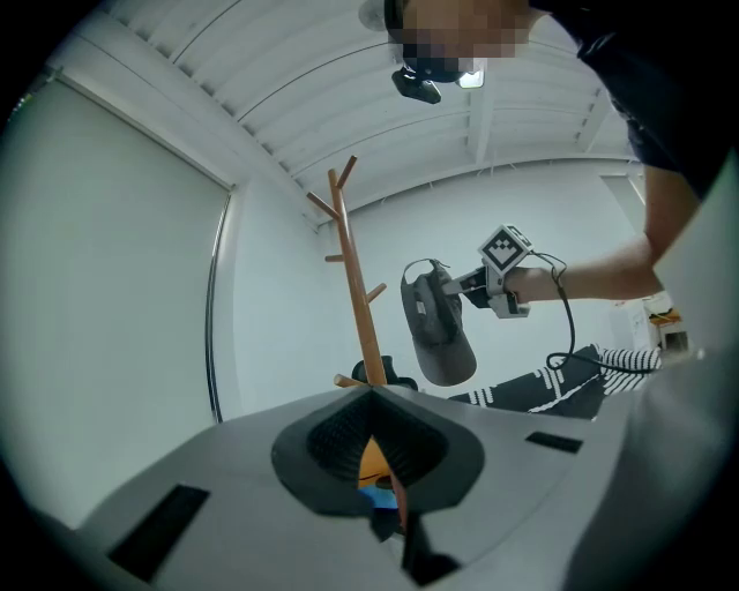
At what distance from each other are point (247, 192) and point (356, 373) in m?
1.539

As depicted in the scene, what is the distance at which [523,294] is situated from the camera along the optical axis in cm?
25.9

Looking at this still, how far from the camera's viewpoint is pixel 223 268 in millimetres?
882

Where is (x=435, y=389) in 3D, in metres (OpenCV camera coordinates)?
(0.576, 0.816, 1.350)

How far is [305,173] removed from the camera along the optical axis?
4.990ft

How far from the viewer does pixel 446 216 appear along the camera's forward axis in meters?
1.619

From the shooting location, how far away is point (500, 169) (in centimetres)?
152.6

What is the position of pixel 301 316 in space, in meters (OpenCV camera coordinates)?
(-0.529, 0.167, 1.315)

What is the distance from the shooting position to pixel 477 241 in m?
1.481

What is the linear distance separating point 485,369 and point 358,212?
6.851ft

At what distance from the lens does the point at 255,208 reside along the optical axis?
1.085 m

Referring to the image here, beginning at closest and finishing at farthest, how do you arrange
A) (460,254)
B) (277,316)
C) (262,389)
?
(262,389) → (277,316) → (460,254)

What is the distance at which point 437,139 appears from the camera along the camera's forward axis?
4.393 feet

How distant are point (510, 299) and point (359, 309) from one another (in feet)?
0.943

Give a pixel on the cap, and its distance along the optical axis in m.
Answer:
[438, 330], 0.384 m

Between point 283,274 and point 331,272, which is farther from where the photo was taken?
point 331,272

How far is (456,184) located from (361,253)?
53.07 inches

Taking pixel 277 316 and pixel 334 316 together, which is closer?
pixel 277 316

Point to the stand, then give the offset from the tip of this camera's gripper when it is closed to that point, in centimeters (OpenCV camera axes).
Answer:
[358, 299], offset (-2.9, -4.6, 22.4)
